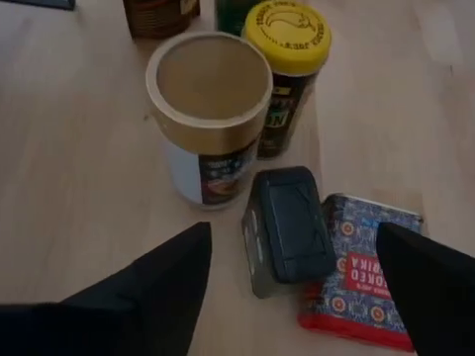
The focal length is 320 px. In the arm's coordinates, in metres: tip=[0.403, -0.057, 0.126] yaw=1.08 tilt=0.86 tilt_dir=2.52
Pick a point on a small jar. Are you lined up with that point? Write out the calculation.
Small jar: pixel (287, 30)
Where the gripper would land if lowered vertically: (274, 267)
Offset right in the image ≈ 0.001 m
Offset up in the image ≈ 0.114 m
Image right, in the arm's axes = (cos(yaw), sin(yaw)) = (cos(1.08), sin(1.08)) = (0.471, 0.882)
Image up, in the arm's axes = (-sin(yaw), cos(yaw)) = (-0.882, 0.471)
Move = offset right × image right + offset up × image up = 0.001 × (0.471, 0.882) + 0.114 × (-0.882, 0.471) = (-0.100, 0.055) m
Target = tip + move = (0.403, -0.057) + (-0.100, 0.055) = (0.303, -0.002) m
Length of the move = √((-0.100)² + 0.055²) = 0.114 m
Lined up (within 0.02 m)? 0.114 ≥ 0.02, so no
